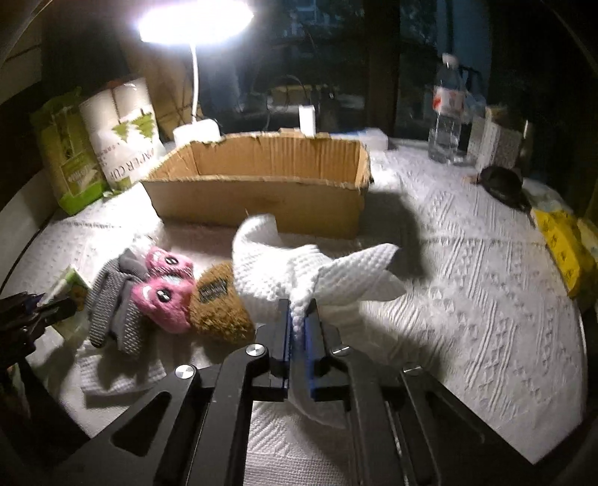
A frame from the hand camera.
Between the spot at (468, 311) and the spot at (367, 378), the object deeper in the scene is the spot at (468, 311).
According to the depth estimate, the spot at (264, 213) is 9 inches from the camera.
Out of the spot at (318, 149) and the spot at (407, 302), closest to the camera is the spot at (407, 302).
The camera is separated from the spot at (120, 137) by 12 inches.
